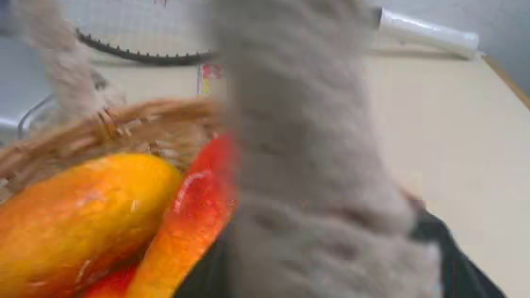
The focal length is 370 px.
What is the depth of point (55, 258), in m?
0.158
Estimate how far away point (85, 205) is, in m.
0.167
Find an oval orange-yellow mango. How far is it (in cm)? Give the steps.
Pixel: (82, 220)
Opposite edges: (45, 180), (104, 273)
Apparent size = sqrt((104 - 45)^2 + (273 - 180)^2) = 110 px
Actual size ≈ 5.2 cm
Depth = focal length * actual size / apparent size = 370 * 5.2 / 110 = 17.5 cm
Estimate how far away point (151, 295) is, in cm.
14.2
